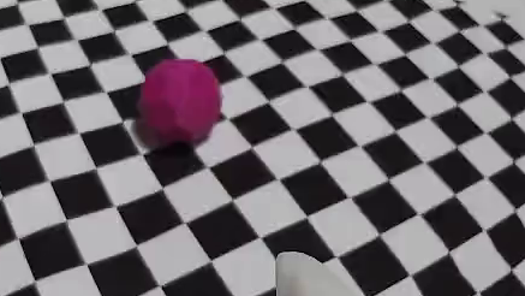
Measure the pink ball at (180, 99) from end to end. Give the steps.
Physical size ≈ 3.2 cm
Opposite edges: (180, 60), (180, 141)
Size in the image = 141 - 60 = 81 px
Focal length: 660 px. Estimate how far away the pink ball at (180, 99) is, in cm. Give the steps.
Distance from the camera = focal length · physical size / size in the image = 660 · 3.2 / 81 = 26.1 cm
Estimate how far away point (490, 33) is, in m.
0.327
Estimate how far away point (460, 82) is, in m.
0.300
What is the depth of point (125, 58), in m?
0.307
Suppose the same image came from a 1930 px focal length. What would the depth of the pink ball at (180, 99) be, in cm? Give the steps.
Distance from the camera = focal length · physical size / size in the image = 1930 · 3.2 / 81 = 76.2 cm
